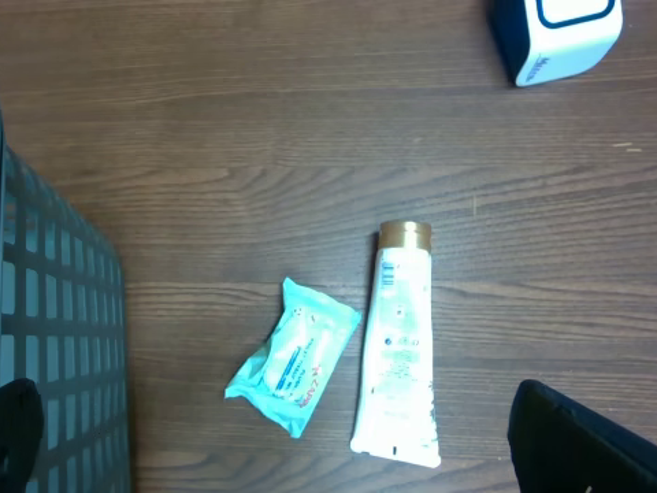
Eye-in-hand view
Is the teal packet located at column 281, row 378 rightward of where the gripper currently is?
Yes.
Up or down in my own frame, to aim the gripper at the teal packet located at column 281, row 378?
Down.
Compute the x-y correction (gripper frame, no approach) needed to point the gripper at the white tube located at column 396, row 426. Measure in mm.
111 millimetres to the right and 236 millimetres down.
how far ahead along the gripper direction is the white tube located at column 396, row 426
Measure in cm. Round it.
~21 centimetres.
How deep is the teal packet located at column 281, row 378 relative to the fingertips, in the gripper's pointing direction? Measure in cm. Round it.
~24 centimetres.
